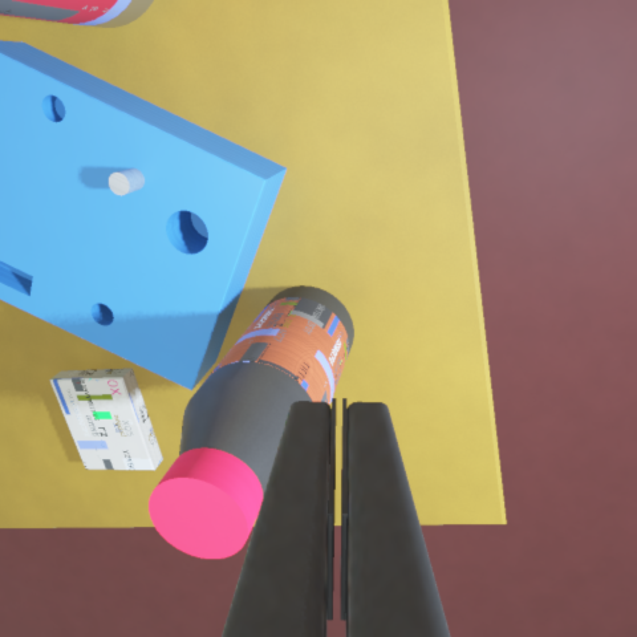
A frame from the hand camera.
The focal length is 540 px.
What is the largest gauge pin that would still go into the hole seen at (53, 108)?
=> 1 centimetre.
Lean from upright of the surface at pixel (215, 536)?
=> 90°.
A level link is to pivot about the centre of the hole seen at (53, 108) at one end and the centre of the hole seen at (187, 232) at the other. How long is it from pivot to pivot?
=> 7 centimetres.
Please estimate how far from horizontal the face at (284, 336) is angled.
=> 90°.
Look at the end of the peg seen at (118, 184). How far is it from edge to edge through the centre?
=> 1 centimetre.
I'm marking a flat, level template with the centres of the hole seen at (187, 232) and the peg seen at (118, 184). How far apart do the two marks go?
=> 3 centimetres.
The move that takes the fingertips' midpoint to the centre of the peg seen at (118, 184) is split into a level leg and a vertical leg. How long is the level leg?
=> 11 centimetres.
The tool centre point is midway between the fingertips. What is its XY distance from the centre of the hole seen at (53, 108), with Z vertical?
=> 15 centimetres.
